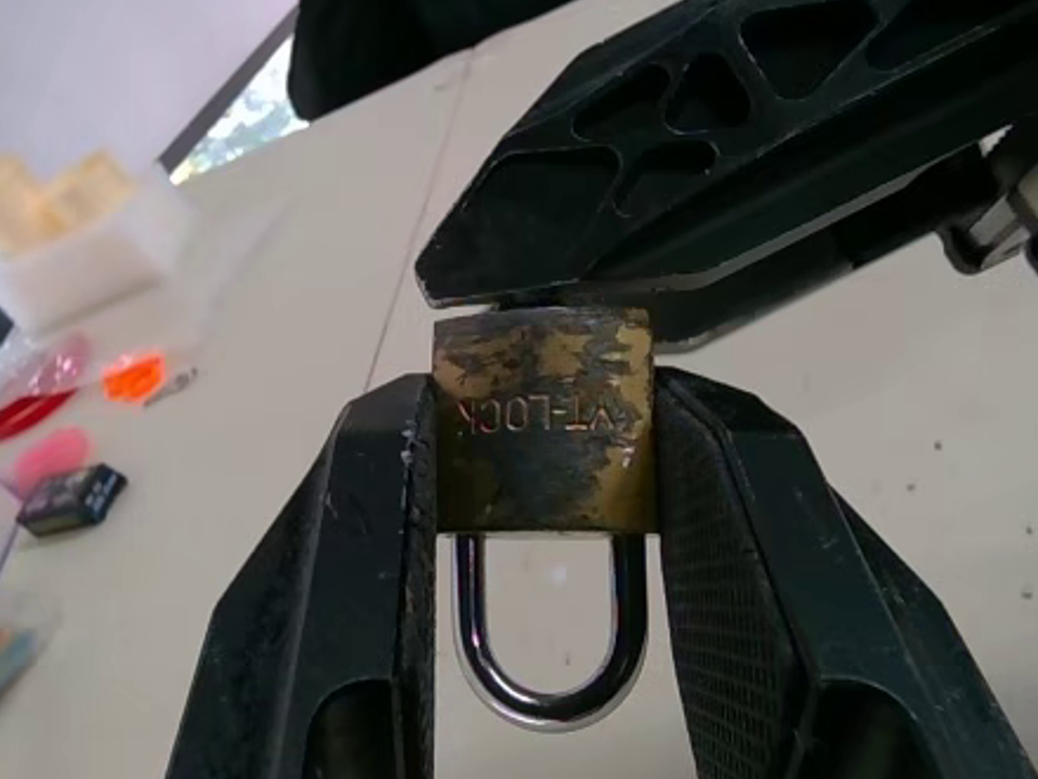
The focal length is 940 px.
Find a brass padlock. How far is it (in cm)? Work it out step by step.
Pixel: (543, 390)
Edges: (543, 310), (546, 529)
Apparent span = sqrt((546 - 543)^2 + (529 - 310)^2) = 219 px
Physical span: about 2.2 cm
Depth = focal length * physical span / apparent span = 940 * 2.2 / 219 = 9.4 cm
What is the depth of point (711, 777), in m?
0.076
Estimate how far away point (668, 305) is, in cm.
11.0
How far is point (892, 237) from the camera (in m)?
0.110
